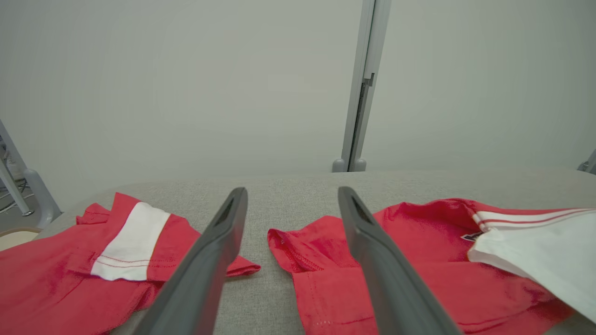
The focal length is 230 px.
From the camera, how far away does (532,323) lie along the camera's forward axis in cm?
17.5

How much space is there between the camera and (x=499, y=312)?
0.17 meters

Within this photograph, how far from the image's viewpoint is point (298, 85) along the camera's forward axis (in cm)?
62.4

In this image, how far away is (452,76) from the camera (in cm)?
65.5

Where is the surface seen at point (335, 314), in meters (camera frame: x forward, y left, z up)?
(0.158, -0.026, -0.095)

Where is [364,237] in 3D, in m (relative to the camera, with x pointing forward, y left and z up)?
(0.078, -0.023, -0.020)

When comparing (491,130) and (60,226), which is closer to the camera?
(60,226)

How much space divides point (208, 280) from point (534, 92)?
1.07 m

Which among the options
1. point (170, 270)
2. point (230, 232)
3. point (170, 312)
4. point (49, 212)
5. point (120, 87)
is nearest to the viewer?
point (170, 312)

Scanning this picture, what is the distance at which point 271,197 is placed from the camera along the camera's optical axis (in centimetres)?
34.1

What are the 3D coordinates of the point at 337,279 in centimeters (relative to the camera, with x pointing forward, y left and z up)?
(18.5, -3.1, -8.2)

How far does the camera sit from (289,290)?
0.683ft

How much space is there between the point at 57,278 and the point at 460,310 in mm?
327

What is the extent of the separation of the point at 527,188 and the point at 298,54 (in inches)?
22.45

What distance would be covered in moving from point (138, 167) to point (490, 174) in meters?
0.90

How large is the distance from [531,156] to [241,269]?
44.99 inches

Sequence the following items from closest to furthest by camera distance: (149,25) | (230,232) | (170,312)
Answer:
(170,312) < (230,232) < (149,25)

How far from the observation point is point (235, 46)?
22.00 inches

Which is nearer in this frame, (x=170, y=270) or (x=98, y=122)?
(x=170, y=270)

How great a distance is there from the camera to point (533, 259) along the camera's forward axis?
0.643 ft

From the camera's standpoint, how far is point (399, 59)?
619 mm

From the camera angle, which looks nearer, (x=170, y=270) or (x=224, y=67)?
(x=170, y=270)

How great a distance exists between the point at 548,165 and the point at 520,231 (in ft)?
3.30
